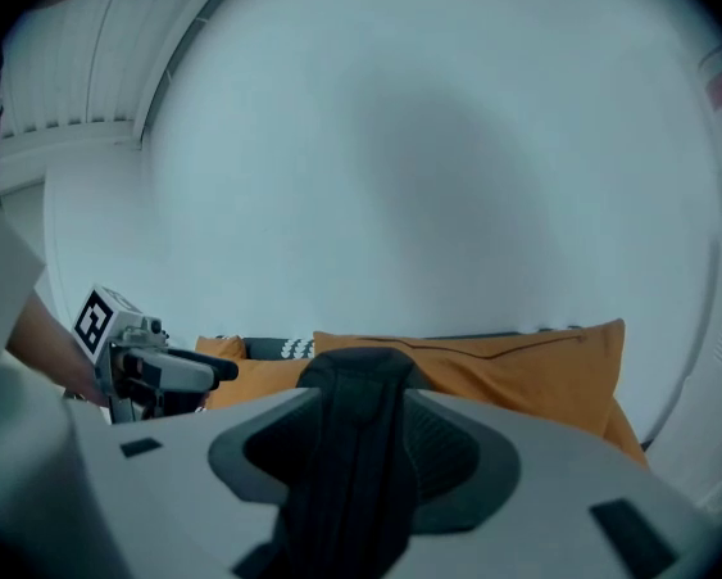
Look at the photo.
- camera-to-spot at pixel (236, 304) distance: 28 in
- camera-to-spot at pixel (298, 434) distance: 3 in
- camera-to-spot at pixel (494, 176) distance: 11 in
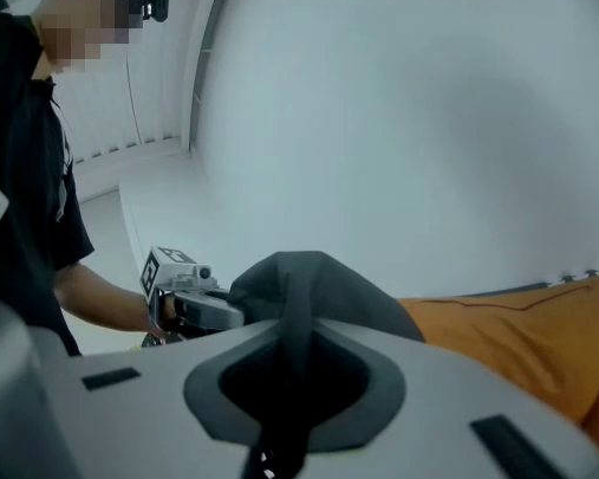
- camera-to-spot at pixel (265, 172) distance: 37 in
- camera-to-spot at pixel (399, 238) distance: 20 in
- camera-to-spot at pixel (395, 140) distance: 16 in
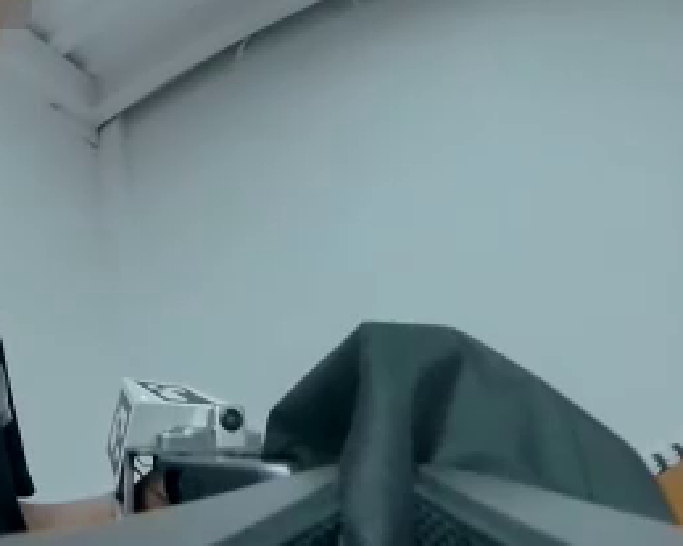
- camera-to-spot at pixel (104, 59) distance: 64 in
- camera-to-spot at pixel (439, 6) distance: 57 in
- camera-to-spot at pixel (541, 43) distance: 50 in
